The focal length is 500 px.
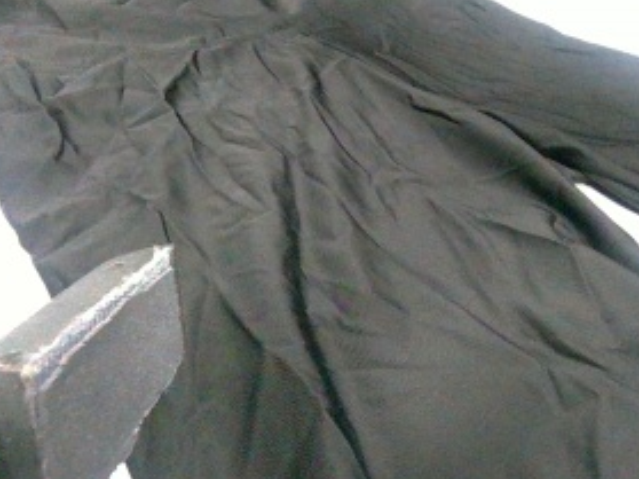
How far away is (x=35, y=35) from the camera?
0.30 m

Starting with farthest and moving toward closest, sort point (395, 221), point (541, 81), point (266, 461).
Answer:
point (541, 81)
point (395, 221)
point (266, 461)

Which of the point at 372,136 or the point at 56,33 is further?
the point at 56,33

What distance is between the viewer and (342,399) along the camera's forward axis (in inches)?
5.85

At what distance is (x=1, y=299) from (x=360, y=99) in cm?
17.8

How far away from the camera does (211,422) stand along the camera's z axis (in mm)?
142

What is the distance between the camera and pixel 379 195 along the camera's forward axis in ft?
0.70

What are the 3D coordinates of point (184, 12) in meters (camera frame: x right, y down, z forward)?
(-0.084, -0.144, 0.324)

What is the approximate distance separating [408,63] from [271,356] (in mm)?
211

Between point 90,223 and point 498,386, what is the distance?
155mm

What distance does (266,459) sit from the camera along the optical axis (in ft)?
0.44

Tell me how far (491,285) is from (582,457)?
6.5 centimetres

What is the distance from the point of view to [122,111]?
0.25m

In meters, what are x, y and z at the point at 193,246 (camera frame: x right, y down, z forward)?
(-0.045, 0.002, 0.188)

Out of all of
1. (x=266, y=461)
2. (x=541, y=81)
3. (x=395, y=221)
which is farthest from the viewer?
(x=541, y=81)

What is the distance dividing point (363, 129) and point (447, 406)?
144mm

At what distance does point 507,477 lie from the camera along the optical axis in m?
0.13

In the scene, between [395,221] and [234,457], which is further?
[395,221]

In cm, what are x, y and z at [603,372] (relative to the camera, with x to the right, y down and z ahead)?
(9.5, 4.5, 15.6)

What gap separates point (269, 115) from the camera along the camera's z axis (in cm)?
24.7

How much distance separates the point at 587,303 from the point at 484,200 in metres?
0.06

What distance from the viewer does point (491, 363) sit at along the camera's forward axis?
0.519ft

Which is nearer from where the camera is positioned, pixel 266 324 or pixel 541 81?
pixel 266 324
